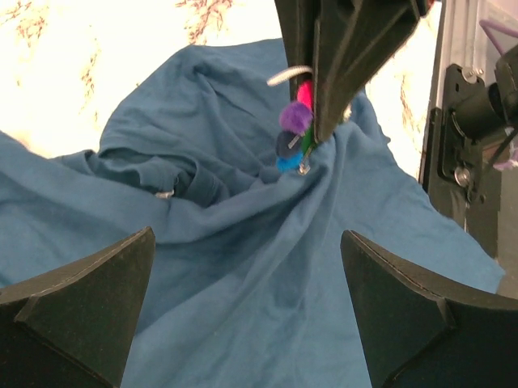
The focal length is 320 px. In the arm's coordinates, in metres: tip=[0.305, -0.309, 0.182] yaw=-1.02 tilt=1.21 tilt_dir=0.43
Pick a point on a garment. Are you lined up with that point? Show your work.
Garment: pixel (247, 307)
Spot straight below the gripper: (202, 268)
Offset right in the picture ≈ 0.043 m
Offset up in the picture ≈ -0.035 m
Picture right, in the arm's axes = (cos(yaw), sin(yaw)) = (cos(-1.02), sin(-1.02)) = (0.523, -0.852)
Picture up, in the arm's axes = (-sin(yaw), cos(yaw)) = (0.852, 0.523)
Move = offset right × picture right + offset up × picture up = 0.043 × (0.523, -0.852) + (-0.035) × (0.852, 0.523) = (-0.007, -0.055) m
Goal = tip + move = (0.305, -0.309) + (-0.007, -0.055) = (0.298, -0.364) m
Length of the move = √((-0.007)² + (-0.055)²) = 0.055 m
Lined up (within 0.02 m)? 0.055 ≥ 0.02, so no
